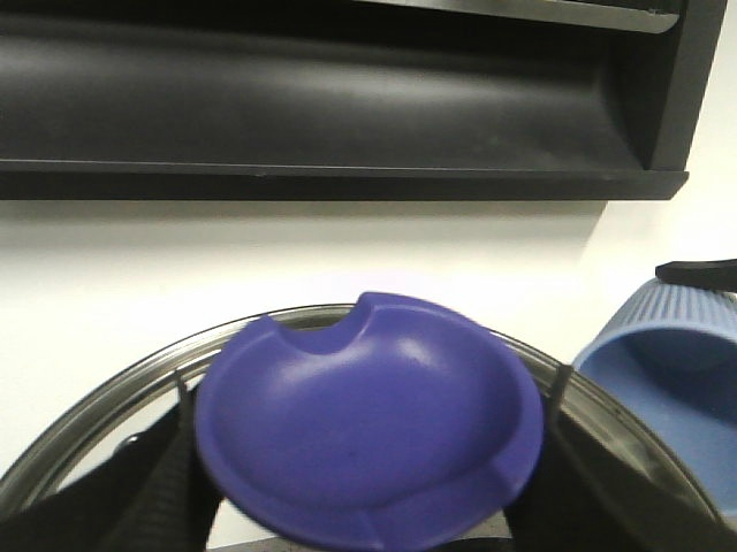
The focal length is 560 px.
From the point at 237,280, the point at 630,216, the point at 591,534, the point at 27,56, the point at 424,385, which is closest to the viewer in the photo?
the point at 591,534

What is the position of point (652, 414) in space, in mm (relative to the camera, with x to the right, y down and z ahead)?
(132, 76, 265)

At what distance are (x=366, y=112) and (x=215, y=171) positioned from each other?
4.58 inches

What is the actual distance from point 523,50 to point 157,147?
281 mm

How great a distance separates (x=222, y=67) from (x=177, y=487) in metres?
0.330

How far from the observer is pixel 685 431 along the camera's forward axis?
261mm

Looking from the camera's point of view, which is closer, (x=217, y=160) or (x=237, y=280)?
(x=217, y=160)

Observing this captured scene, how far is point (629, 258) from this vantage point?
1.737 feet

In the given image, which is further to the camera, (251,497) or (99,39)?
(99,39)

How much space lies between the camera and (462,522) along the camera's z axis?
0.079 metres

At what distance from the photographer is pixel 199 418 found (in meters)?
0.087

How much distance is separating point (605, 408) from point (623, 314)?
69 mm

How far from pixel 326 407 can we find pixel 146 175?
265 millimetres

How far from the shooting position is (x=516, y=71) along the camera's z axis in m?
0.438

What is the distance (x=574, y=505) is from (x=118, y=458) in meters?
0.062

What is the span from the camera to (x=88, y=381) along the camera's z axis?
40.9 centimetres

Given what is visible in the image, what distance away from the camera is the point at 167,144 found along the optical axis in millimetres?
343

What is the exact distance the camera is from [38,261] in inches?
15.07

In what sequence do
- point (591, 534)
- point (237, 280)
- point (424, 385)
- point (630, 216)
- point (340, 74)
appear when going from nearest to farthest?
point (591, 534) → point (424, 385) → point (340, 74) → point (237, 280) → point (630, 216)

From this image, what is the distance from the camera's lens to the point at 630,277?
1.755 feet

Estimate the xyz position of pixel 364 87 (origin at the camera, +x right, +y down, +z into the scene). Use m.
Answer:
(-0.004, -0.114, 0.395)

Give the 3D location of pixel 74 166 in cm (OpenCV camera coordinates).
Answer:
(-16.2, -4.6, 31.3)
